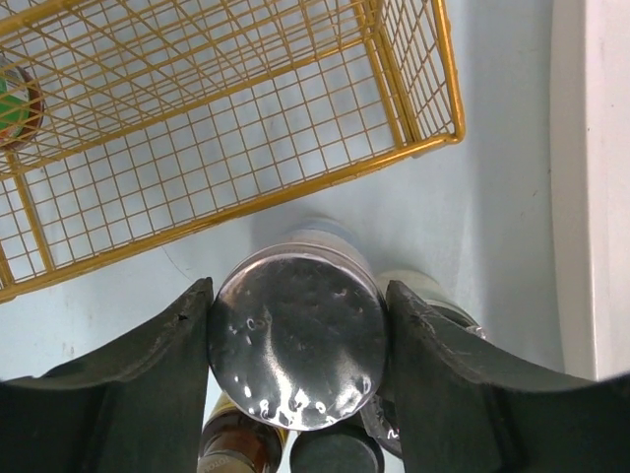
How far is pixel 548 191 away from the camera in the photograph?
261mm

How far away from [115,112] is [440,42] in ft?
0.716

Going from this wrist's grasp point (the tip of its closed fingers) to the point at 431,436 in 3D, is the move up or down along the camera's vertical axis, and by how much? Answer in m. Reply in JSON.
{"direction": "down", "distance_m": 0.023}

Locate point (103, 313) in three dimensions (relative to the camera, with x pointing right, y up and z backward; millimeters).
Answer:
(-147, -54, -292)

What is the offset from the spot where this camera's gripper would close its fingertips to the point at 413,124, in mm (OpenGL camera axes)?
(56, 79, -77)

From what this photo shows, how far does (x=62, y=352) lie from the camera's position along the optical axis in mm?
297

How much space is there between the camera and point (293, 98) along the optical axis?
10.44 inches

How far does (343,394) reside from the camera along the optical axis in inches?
4.75

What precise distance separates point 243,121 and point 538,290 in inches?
8.48

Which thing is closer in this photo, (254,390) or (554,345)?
(254,390)

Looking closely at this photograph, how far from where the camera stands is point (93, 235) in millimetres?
286

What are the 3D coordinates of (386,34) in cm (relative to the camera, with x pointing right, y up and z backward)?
(3.8, 10.7, -22.5)

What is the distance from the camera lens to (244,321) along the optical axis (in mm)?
120

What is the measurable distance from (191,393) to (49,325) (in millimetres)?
253

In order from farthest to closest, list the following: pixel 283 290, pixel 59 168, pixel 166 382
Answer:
pixel 59 168 > pixel 283 290 > pixel 166 382

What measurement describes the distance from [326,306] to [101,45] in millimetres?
252

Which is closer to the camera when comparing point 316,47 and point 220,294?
point 220,294

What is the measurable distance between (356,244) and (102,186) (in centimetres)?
17.3

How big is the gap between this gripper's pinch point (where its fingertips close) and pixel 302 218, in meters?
0.130

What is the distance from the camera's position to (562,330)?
0.254 meters

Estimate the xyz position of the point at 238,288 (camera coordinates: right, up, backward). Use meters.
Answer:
(-0.022, -0.015, -0.120)

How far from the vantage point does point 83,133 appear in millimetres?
275

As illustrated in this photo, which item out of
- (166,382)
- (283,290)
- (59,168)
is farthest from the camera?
(59,168)

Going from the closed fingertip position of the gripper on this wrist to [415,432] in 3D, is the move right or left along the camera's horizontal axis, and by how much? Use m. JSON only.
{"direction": "right", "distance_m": 0.027}

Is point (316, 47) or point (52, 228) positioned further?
point (52, 228)

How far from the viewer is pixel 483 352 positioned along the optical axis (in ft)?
0.278

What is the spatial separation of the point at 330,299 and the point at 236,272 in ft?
0.091
